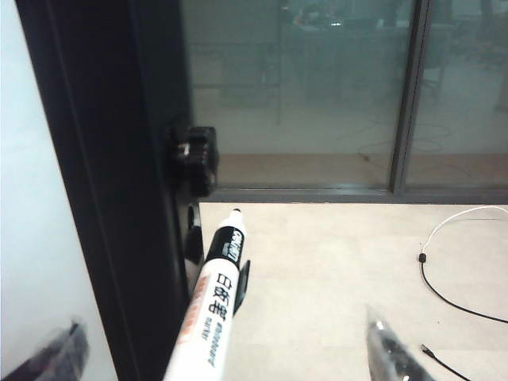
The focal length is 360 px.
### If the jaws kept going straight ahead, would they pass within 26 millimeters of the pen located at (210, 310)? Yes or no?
Yes.

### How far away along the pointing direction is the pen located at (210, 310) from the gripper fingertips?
1.5 centimeters.

